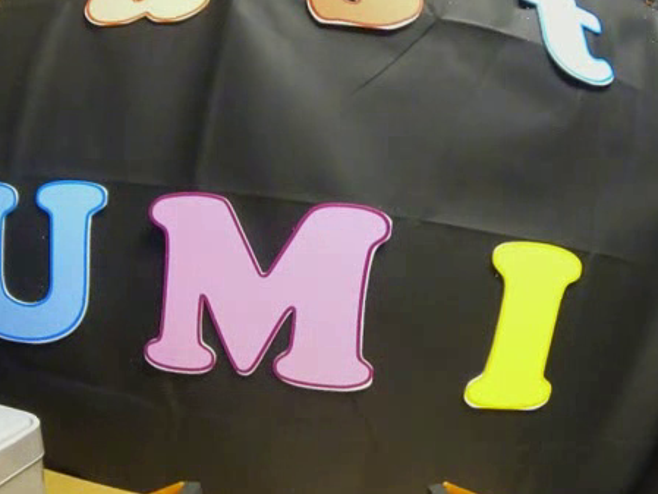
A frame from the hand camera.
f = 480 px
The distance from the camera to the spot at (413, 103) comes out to 56cm.
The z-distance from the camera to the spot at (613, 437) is 59cm.
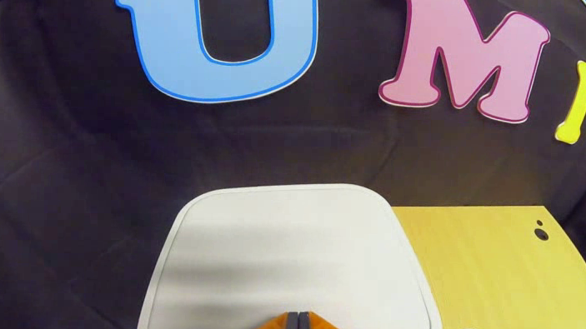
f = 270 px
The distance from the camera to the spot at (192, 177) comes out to 56cm.
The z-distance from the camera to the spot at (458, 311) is 38cm.
